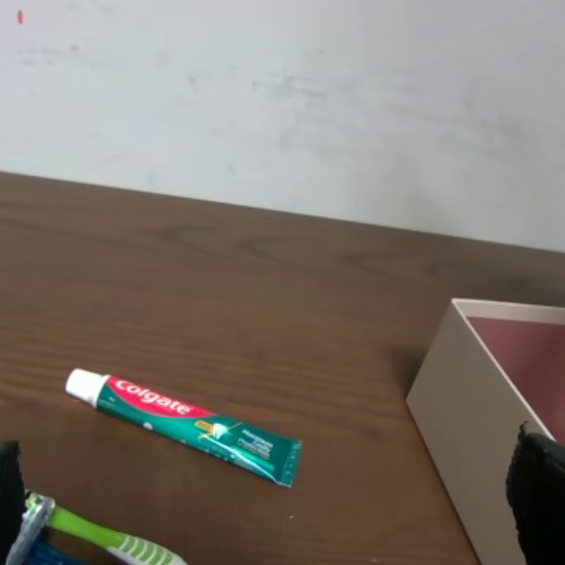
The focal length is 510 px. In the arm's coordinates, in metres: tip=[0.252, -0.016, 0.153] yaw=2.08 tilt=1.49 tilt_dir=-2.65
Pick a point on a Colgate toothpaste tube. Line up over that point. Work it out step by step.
Colgate toothpaste tube: pixel (182, 424)
Going straight down, the gripper lands: below the picture
Error right in the picture ≈ -0.013 m
Error up in the picture ≈ 0.149 m
Picture right, in the arm's axes = (cos(yaw), sin(yaw)) = (cos(2.08), sin(2.08)) = (-0.487, 0.873)
Picture up, in the arm's axes = (-sin(yaw), cos(yaw)) = (-0.873, -0.487)
Move = error right × picture right + error up × picture up = -0.013 × (-0.487, 0.873) + 0.149 × (-0.873, -0.487) = (-0.124, -0.084) m
Target = tip + move = (0.252, -0.016) + (-0.124, -0.084) = (0.128, -0.100) m
Distance to move = √((-0.124)² + (-0.084)²) = 0.150 m
Lined up to begin with (within 0.02 m)? 0.150 ≥ 0.02, so no
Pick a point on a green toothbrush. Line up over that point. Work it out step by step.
Green toothbrush: pixel (90, 532)
Going straight down, the gripper lands: below the picture
Error right in the picture ≈ -0.048 m
Error up in the picture ≈ 0.081 m
Picture right, in the arm's axes = (cos(yaw), sin(yaw)) = (cos(2.08), sin(2.08)) = (-0.487, 0.873)
Picture up, in the arm's axes = (-sin(yaw), cos(yaw)) = (-0.873, -0.487)
Move = error right × picture right + error up × picture up = -0.048 × (-0.487, 0.873) + 0.081 × (-0.873, -0.487) = (-0.047, -0.081) m
Target = tip + move = (0.252, -0.016) + (-0.047, -0.081) = (0.205, -0.097) m
Distance to move = √((-0.047)² + (-0.081)²) = 0.094 m
Lined up to begin with (within 0.02 m)? 0.094 ≥ 0.02, so no
